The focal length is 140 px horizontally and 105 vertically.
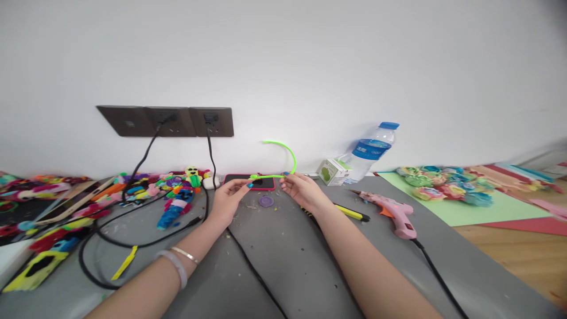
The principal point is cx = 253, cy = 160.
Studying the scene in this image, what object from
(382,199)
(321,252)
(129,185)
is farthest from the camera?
(129,185)

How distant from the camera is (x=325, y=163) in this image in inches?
15.81

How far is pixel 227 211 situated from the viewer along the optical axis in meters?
0.267

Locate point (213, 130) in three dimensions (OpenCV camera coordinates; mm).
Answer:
(-90, -89, 313)

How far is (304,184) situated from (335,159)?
0.595ft

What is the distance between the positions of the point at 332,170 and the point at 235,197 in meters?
0.275

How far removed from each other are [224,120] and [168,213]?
290 mm

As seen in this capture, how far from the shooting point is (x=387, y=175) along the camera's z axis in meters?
0.454

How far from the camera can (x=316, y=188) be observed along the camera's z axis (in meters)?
0.284

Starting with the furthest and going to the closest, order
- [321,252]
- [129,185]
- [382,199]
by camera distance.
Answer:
[129,185] → [382,199] → [321,252]

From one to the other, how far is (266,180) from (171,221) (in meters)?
0.266

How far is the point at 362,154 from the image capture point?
34.4cm

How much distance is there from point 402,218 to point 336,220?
17.6cm

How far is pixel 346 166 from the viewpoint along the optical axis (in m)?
0.364

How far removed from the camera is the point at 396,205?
1.037 feet

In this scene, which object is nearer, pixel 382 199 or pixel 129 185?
pixel 382 199

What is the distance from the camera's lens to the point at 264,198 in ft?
1.129

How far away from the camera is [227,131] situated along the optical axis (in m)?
0.315

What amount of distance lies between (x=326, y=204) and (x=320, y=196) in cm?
2.1

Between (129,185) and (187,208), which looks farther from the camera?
(129,185)

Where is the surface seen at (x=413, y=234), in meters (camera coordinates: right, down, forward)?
(0.302, 0.187, 0.261)

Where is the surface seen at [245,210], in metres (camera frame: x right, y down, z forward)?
(-0.019, 0.157, 0.328)

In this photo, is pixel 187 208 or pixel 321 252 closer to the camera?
pixel 321 252
